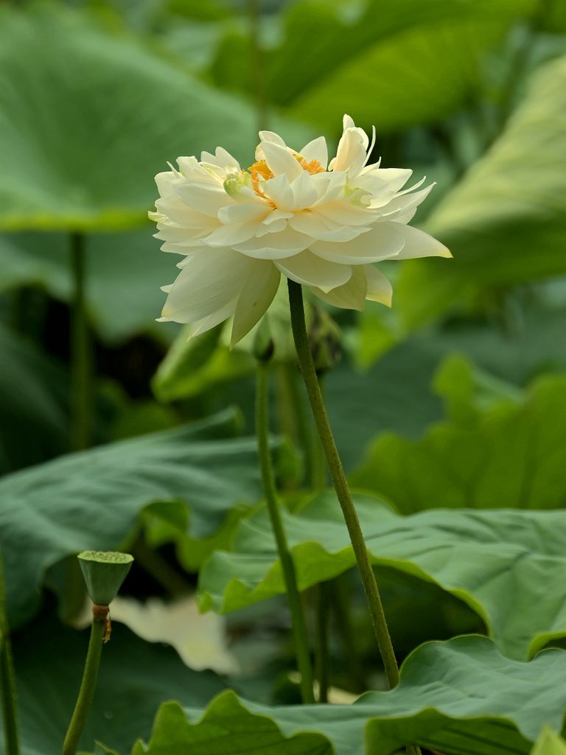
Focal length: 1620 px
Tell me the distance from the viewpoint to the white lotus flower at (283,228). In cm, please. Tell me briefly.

Approximately 105.3 cm.

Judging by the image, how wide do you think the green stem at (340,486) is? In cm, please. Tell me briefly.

About 0.8 cm across.

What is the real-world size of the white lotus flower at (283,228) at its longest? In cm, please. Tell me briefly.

It comes to about 18.1 cm.

